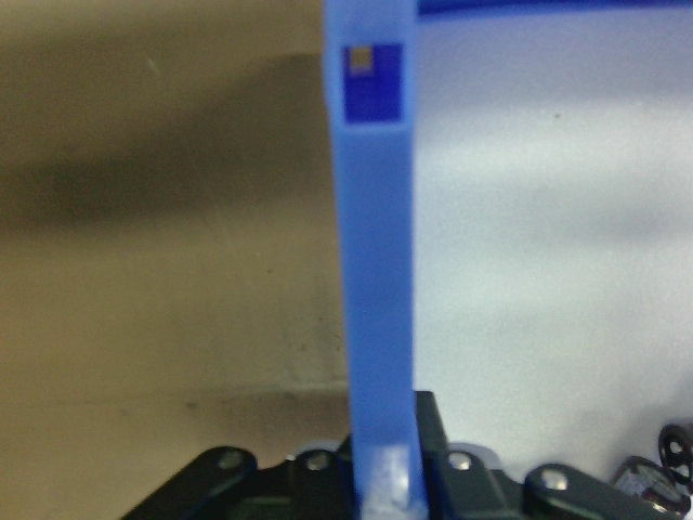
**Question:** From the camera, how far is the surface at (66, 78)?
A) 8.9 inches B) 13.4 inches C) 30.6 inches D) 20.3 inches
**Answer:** A)

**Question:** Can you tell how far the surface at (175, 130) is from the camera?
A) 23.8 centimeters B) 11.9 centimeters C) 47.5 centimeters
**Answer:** A)

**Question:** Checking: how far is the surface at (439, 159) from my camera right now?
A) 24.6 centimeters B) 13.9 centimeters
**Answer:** A)

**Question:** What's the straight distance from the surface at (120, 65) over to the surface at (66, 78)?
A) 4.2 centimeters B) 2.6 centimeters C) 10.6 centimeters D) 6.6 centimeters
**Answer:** B)

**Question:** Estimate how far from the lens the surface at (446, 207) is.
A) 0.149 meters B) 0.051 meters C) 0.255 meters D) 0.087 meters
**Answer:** C)

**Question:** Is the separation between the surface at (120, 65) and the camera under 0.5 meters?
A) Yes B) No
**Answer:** A)

